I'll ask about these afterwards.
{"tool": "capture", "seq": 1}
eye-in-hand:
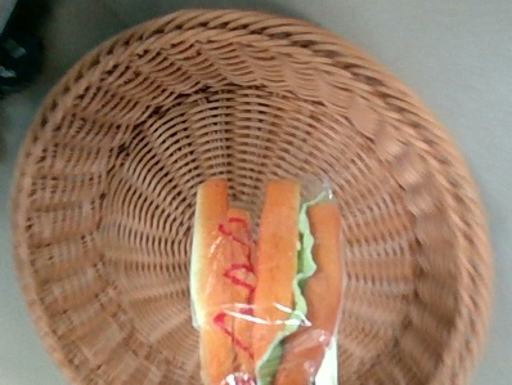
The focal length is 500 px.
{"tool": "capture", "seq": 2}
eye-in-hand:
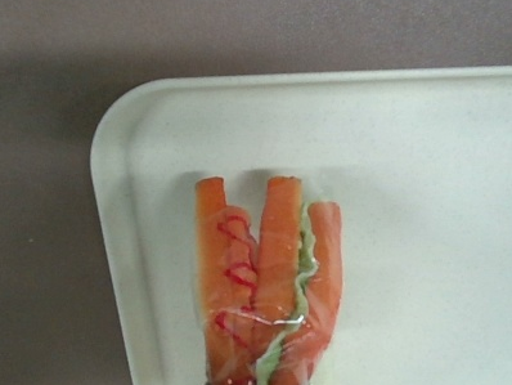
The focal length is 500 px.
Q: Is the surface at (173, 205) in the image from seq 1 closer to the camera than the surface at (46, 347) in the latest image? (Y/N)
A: N
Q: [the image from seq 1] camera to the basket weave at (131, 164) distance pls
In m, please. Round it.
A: 0.34
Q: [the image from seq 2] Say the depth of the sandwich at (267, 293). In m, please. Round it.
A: 0.14
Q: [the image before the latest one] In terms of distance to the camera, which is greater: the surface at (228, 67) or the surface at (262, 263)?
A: surface at (228, 67)
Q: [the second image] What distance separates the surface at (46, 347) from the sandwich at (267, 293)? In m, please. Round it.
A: 0.14
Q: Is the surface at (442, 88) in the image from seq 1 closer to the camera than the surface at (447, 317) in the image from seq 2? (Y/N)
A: N
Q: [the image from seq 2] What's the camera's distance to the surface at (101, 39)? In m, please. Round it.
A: 0.19
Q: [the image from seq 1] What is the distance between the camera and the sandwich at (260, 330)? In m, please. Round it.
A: 0.13
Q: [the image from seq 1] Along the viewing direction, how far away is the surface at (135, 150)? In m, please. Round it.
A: 0.34
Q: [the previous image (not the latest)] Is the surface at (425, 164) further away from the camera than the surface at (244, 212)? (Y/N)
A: Y
